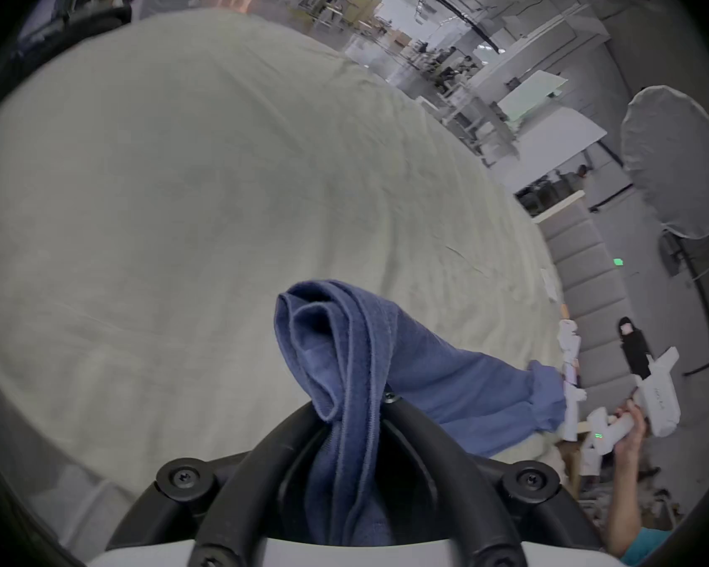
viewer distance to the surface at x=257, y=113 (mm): 257
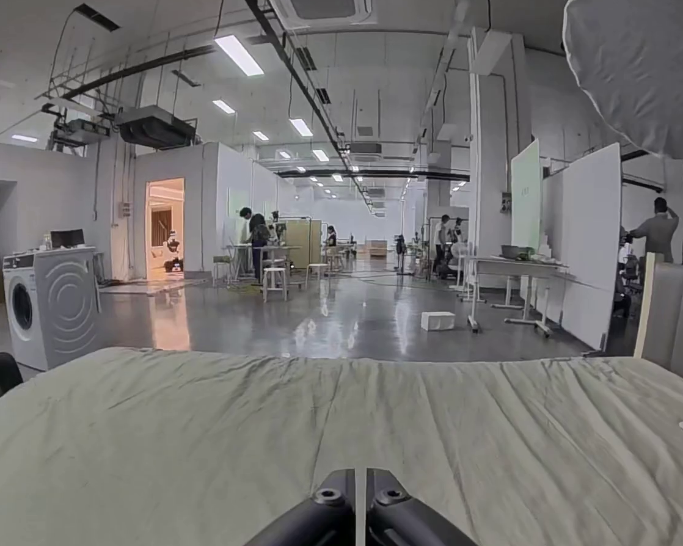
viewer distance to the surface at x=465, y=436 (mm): 556
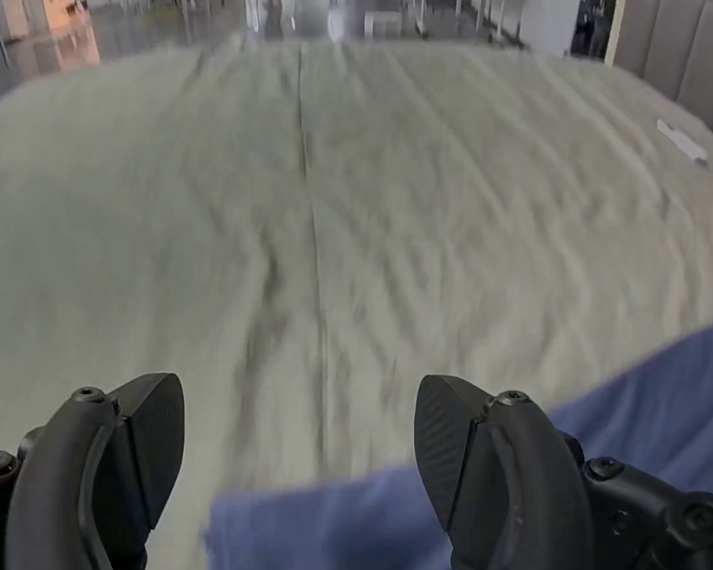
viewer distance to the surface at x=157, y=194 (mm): 358
